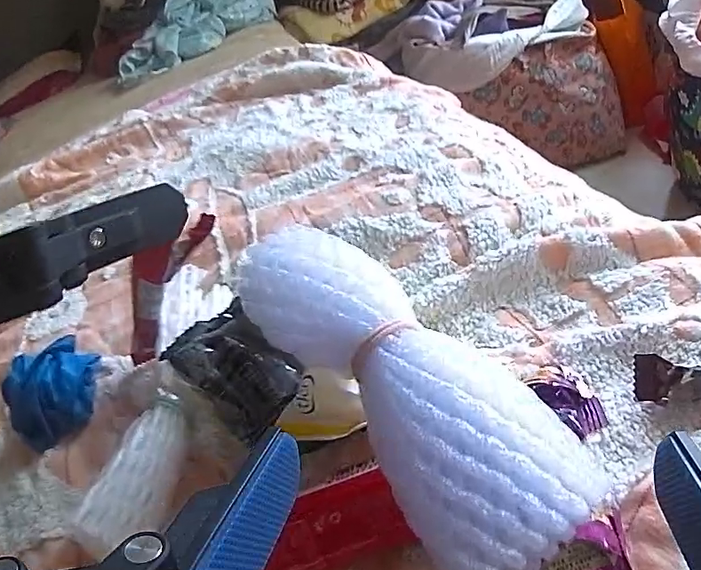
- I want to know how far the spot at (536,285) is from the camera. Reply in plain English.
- The distance from the camera to the spot at (536,285) is 0.263m.
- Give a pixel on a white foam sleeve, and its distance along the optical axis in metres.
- (428,417), 0.144m
